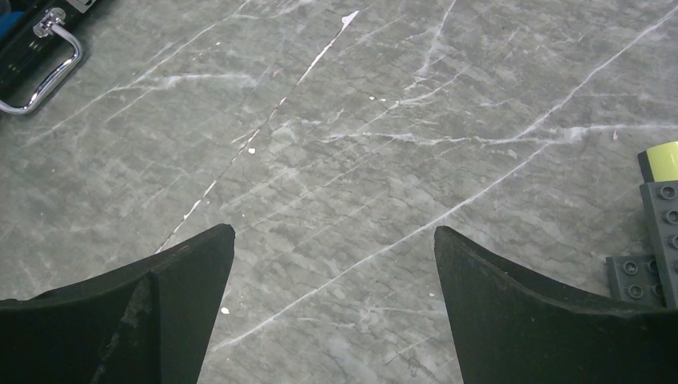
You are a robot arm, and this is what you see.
Between the surface at <358, 252> and the surface at <149, 338>, the object deeper in the scene is the surface at <358, 252>.
In camera coordinates, the surface at <141, 30> has a depth of 37.5 centimeters.
In the depth comparison of the surface at <492, 74> and the surface at <509, 339>, the closer one is the surface at <509, 339>.
The depth of the surface at <190, 231> is 31.3 centimeters.
